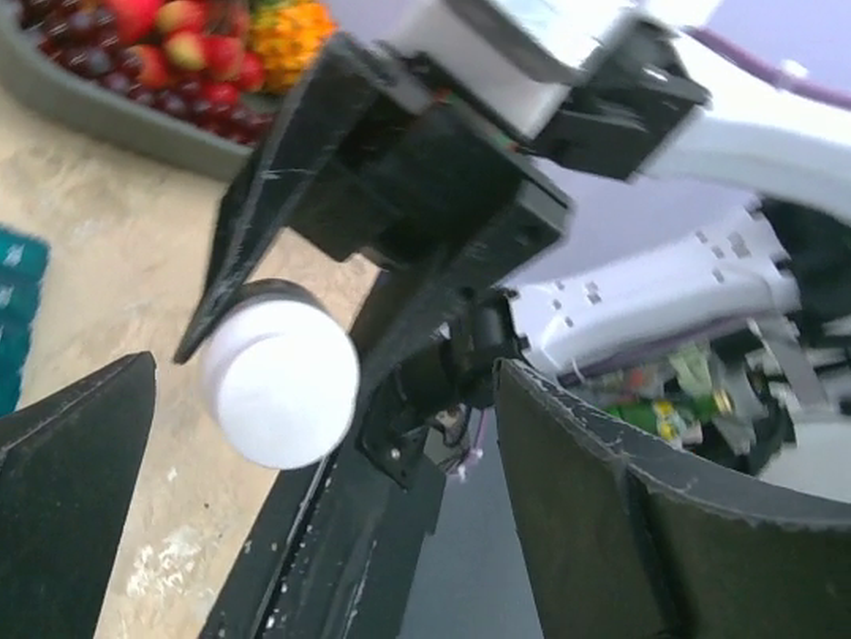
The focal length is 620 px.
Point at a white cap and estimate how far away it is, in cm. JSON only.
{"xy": [279, 370], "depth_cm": 17.1}
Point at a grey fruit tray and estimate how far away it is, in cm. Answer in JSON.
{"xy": [51, 92], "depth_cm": 41.4}
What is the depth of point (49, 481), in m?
0.09
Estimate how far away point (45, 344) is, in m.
0.38
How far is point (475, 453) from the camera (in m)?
0.64
